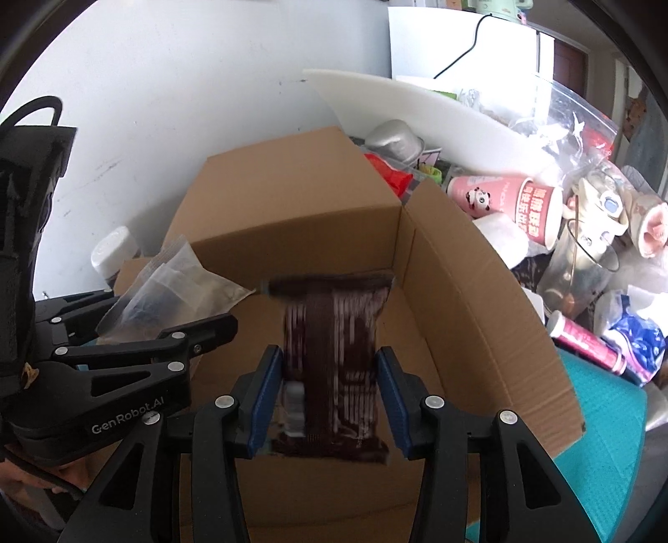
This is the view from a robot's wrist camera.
pixel 471,421 camera range = 7 centimeters
pixel 333,431 distance from lens = 9 centimeters
depth to pixel 458,309 = 16 centimeters
depth reading for pixel 278,374 = 10 centimeters
